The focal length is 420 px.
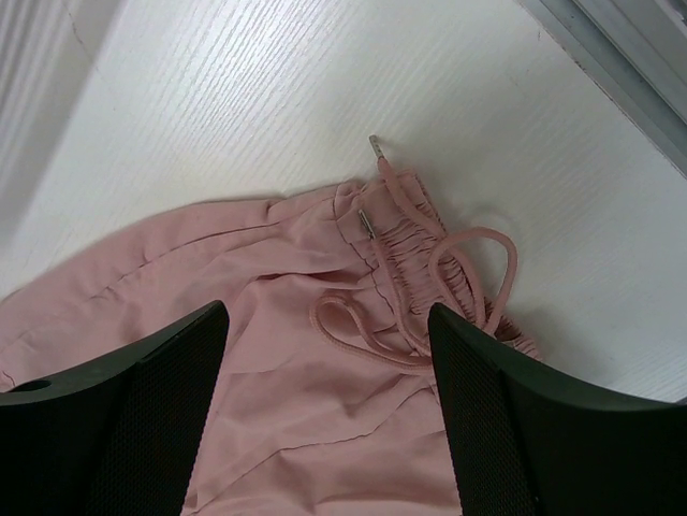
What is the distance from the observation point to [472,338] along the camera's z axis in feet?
0.358

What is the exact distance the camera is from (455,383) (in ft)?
0.377

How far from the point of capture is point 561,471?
6.1cm

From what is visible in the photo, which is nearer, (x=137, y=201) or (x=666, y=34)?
(x=666, y=34)

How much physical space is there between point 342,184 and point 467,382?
0.471 ft

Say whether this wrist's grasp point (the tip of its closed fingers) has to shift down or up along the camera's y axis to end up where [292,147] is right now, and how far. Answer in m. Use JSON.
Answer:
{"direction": "up", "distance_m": 0.079}

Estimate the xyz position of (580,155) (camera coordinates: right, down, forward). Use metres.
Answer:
(0.120, -0.055, 0.211)

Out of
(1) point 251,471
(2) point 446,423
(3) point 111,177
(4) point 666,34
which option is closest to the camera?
(2) point 446,423

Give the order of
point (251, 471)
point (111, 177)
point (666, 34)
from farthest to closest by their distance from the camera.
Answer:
point (251, 471) → point (111, 177) → point (666, 34)

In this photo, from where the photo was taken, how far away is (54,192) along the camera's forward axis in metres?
0.257

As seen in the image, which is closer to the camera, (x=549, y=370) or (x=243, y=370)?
(x=549, y=370)

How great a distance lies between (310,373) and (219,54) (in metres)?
0.187

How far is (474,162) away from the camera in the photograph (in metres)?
0.219

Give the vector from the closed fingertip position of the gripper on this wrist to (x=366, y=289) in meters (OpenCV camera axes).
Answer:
(0.019, -0.002, 0.091)

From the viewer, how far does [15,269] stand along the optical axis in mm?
290

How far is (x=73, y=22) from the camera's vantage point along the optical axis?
0.208m

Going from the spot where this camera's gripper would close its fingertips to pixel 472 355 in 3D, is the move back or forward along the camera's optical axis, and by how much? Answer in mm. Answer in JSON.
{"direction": "back", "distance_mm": 50}

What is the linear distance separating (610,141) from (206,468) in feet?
1.077

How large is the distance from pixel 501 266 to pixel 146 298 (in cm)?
22.0

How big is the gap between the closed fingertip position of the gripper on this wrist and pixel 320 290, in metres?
0.092

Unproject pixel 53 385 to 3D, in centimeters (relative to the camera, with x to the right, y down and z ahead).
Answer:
(-5.4, 2.2, 7.7)

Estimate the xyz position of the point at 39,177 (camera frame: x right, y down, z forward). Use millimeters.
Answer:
(-186, -53, 253)

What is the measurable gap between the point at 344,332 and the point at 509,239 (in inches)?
4.07

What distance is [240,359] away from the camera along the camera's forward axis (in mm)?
263

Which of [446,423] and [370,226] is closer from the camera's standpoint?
[446,423]

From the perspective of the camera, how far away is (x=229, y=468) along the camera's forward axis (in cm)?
29.8

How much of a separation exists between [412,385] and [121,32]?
243 mm
